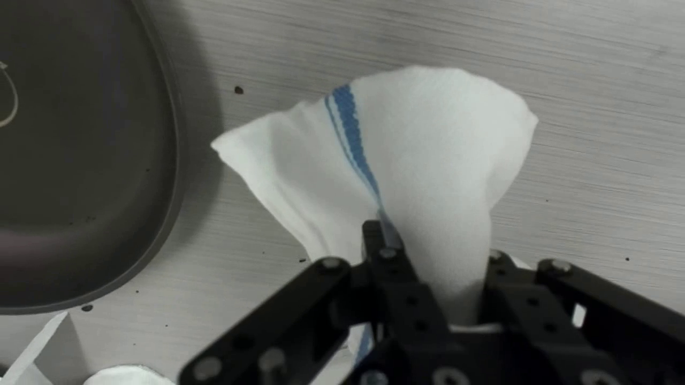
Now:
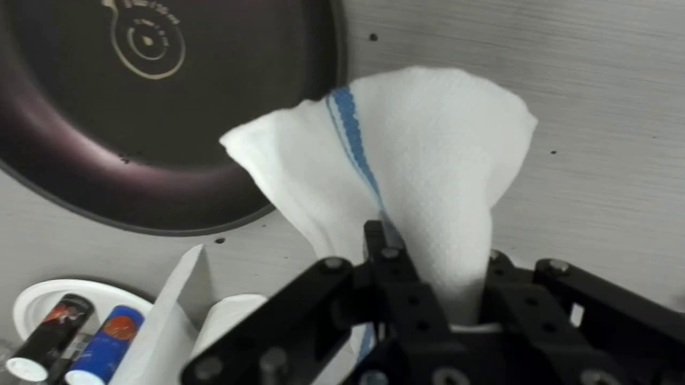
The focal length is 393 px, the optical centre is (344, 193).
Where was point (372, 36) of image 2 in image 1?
[237, 89]
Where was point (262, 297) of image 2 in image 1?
[143, 369]
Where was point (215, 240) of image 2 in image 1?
[81, 308]
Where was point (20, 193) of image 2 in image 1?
out of view
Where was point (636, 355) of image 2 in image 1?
on the gripper
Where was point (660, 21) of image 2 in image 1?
[540, 86]
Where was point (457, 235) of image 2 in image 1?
moved
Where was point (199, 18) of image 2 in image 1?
[30, 60]
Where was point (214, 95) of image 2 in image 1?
[58, 147]
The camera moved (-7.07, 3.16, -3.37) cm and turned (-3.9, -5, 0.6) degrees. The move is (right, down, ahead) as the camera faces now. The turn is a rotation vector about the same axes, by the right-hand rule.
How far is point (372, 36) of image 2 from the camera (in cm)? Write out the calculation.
Same point in image 1: (237, 89)
Lens distortion: small
Corrected for the turn = (237, 89) rotated by (3.9, 5, -0.6) degrees = (270, 63)
Parallax in x = 270 - 372 = -102 px
Pixels from centre = 270 - 344 = -74 px
Depth = (focal length * move right - pixels from centre * move ahead) / parallax = (393 * (-7.07) - (-74) * (-3.37)) / (-102) = (-2778.51 - 249.38) / (-102) = -3027.89 / (-102) = 29.7 cm
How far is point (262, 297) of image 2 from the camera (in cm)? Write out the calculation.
Same point in image 1: (143, 369)
Lens distortion: small
Corrected for the turn = (143, 369) rotated by (3.9, 5, -0.6) degrees = (191, 334)
Parallax in x = 191 - 262 = -71 px
Pixels from centre = 191 - 344 = -153 px
Depth = (focal length * move right - pixels from centre * move ahead) / parallax = (393 * (-7.07) - (-153) * (-3.37)) / (-71) = (-2778.51 - 515.61) / (-71) = -3294.12 / (-71) = 46.4 cm
